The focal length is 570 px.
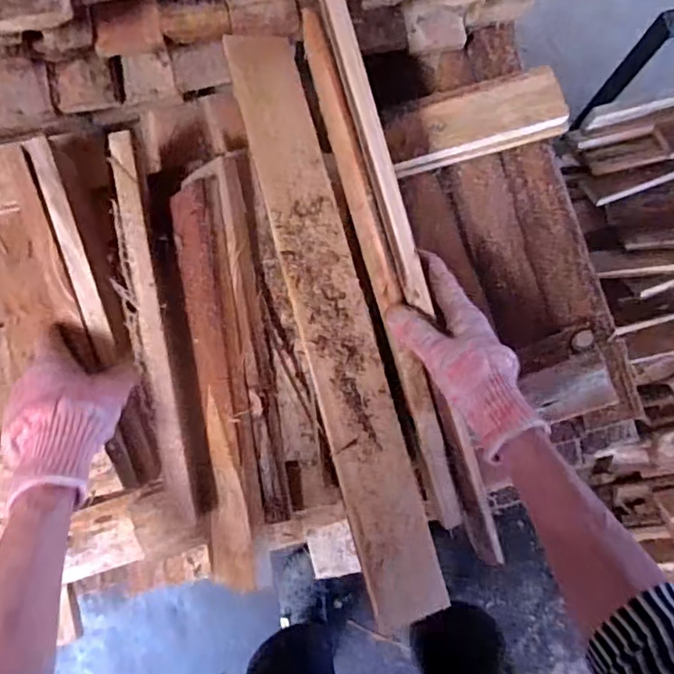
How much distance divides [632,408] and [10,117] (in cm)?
71.3

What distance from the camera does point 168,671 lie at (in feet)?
3.77

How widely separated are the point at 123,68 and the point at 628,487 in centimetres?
114.8

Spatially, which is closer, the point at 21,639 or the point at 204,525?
the point at 21,639

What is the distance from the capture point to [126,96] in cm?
59.6

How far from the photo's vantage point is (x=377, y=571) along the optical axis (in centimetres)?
46.6

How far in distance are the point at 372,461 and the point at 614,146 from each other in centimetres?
86.4

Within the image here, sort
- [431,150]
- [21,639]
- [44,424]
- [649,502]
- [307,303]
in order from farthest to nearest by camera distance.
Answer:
[649,502]
[431,150]
[307,303]
[44,424]
[21,639]

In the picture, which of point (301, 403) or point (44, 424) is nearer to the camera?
point (44, 424)

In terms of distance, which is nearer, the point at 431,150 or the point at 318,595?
the point at 431,150

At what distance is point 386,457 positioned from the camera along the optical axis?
487 millimetres

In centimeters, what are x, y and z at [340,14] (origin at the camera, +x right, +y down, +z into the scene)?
(0.3, -27.3, 48.2)

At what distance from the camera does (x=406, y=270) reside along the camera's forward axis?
0.49m

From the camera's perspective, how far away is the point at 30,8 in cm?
44.8

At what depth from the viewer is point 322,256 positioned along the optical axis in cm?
51.3

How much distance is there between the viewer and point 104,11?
1.713ft

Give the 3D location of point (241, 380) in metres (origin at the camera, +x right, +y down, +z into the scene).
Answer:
(-0.085, 0.039, 0.508)

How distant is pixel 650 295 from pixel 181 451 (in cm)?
88.7

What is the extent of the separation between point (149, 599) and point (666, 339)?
1127mm

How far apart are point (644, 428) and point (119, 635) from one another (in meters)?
1.13

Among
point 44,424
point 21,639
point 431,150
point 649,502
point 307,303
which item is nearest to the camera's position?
point 21,639

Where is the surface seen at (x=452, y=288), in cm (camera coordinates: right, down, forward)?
(10.0, -4.2, 49.2)

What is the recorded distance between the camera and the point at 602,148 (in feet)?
3.43
